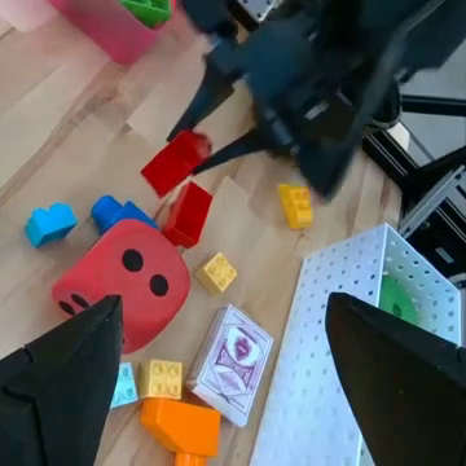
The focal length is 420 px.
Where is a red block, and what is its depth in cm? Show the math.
Pixel: (181, 155)
Edges: (152, 184), (203, 135)
Span in pixels = √((203 - 152)² + (184 - 135)²) = 71 px
True span ≈ 6.1 cm
Depth = focal length × true span / span in pixels = 420 × 6.1 / 71 = 36.1 cm
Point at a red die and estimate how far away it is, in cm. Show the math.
Pixel: (132, 267)
Edges: (90, 250), (165, 325)
Span in pixels = √((165 - 90)² + (325 - 250)²) = 106 px
True span ≈ 7.8 cm
Depth = focal length × true span / span in pixels = 420 × 7.8 / 106 = 30.9 cm
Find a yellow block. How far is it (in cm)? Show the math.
Pixel: (162, 373)
Edges: (140, 378), (182, 379)
Span in pixels = √((182 - 140)² + (379 - 378)²) = 42 px
True span ≈ 3.7 cm
Depth = focal length × true span / span in pixels = 420 × 3.7 / 42 = 37.0 cm
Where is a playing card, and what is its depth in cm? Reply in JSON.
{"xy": [228, 368], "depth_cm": 40.1}
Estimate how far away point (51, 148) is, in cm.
40.0
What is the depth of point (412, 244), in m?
0.81
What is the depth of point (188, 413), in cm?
35.0
